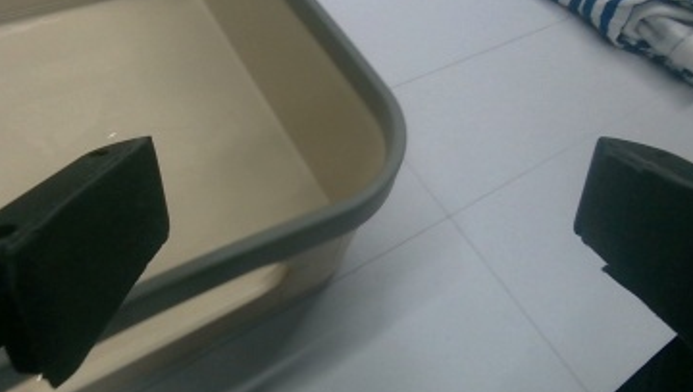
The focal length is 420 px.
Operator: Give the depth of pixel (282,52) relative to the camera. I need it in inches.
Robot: 8.0 in from the camera.
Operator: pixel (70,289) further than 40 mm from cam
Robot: yes
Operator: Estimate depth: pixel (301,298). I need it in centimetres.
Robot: Maybe 19.4 cm.
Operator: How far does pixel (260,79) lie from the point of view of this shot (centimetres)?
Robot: Close to 24.3 cm.
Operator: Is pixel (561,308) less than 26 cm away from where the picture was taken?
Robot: yes
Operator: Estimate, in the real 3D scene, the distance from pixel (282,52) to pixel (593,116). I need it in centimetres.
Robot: Estimated: 21.2 cm.
